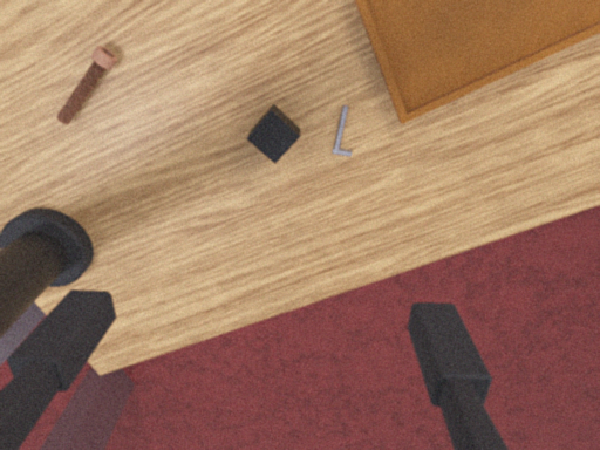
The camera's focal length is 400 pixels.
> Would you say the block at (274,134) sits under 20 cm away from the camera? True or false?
False
